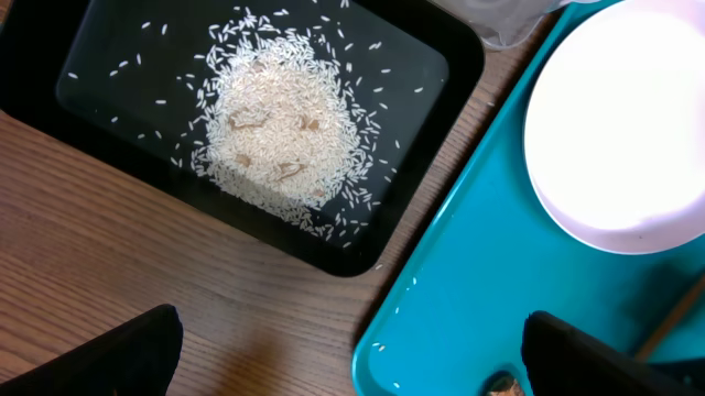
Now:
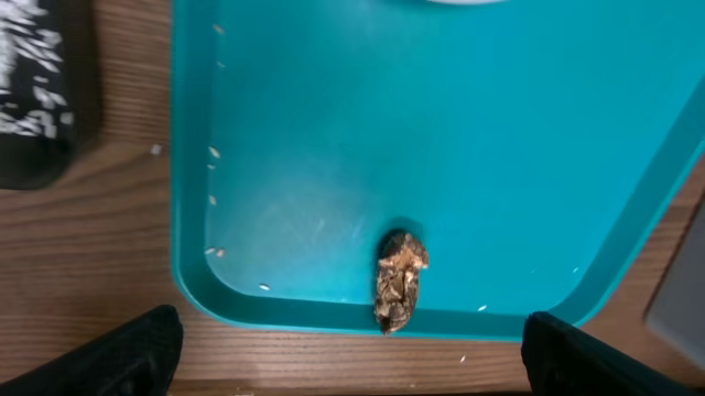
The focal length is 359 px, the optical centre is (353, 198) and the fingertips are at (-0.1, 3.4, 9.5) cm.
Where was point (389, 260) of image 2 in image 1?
[499, 393]
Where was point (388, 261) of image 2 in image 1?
[498, 394]
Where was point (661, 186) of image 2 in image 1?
out of view
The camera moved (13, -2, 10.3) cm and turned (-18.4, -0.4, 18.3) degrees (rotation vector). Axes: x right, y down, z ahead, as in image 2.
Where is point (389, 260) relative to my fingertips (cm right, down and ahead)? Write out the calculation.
In image 1: (499, 393)
Lens distortion: small
With the camera's turn undone = (499, 393) rotated by (18.4, 0.4, -18.3) degrees = (521, 215)
Disparity in x = 521 - 389 = 132 px
Pixels from centre = 521 - 353 = 168 px
Depth = (focal length * move right - pixels from centre * move ahead) / disparity = (359 * 13 - 168 * 10.3) / 132 = (4667 - 1730.4) / 132 = 2936.6 / 132 = 22.2 cm
Right of the camera = (x - centre x) * depth / focal length = (389 - 353) * 22.2 / 359 = 2.2 cm
Down from the camera = (y - centre y) * depth / focal length = (260 - 198) * 22.2 / 359 = 3.8 cm
From the fingertips = (right, down, depth) - fingertips = (2.2, 3.8, 22.2) - (-0.1, 3.4, 9.5) = (2.3, 0.4, 12.7) cm
Would the fingertips close on that exact spot? no
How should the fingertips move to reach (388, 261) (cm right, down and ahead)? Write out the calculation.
In image 1: (498, 394)
Lens distortion: small
With the camera's turn undone = (498, 394) rotated by (18.4, 0.4, -18.3) degrees = (520, 216)
Disparity in x = 520 - 388 = 132 px
Pixels from centre = 520 - 353 = 167 px
Depth = (focal length * move right - pixels from centre * move ahead) / disparity = (359 * 13 - 167 * 10.3) / 132 = (4667 - 1720.1) / 132 = 2946.9 / 132 = 22.3 cm
Right of the camera = (x - centre x) * depth / focal length = (388 - 353) * 22.3 / 359 = 2.2 cm
Down from the camera = (y - centre y) * depth / focal length = (261 - 198) * 22.3 / 359 = 3.9 cm
From the fingertips = (right, down, depth) - fingertips = (2.2, 3.9, 22.3) - (-0.1, 3.4, 9.5) = (2.3, 0.5, 12.8) cm
Would the fingertips close on that exact spot? no
